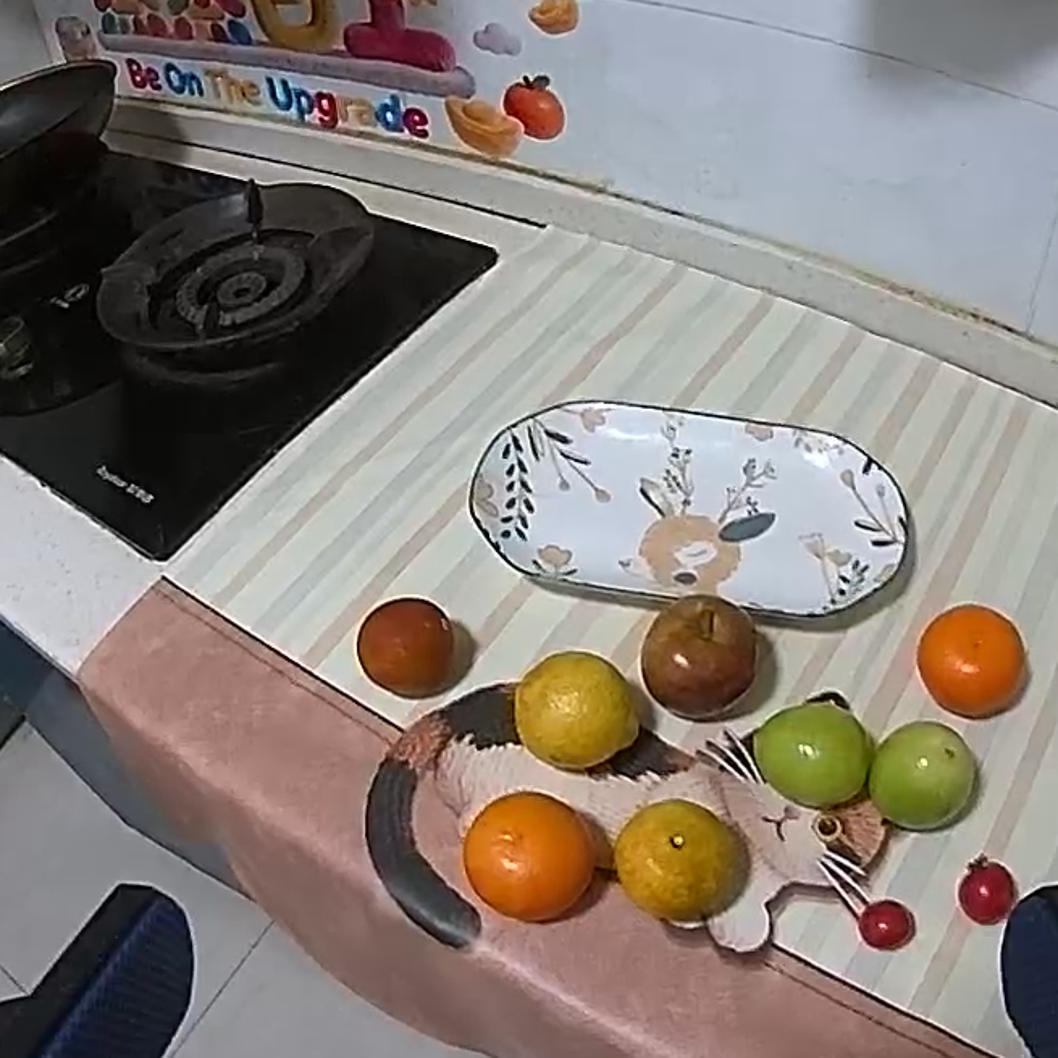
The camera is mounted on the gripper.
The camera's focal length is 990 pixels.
Q: Splitting the picture with one vertical line so the dark fruit located at (x=407, y=648) and the brown apple land on different sides, which side gets the brown apple: right or left?
A: right
Q: Between the brown apple and the dark fruit located at (x=407, y=648), which would max() with key set to pixel x return, the dark fruit located at (x=407, y=648) or the brown apple?
A: the brown apple
Q: To hide the part of the empty oval floral plate located at (x=688, y=511), which half of the photo should you cover, the left or right?
A: right
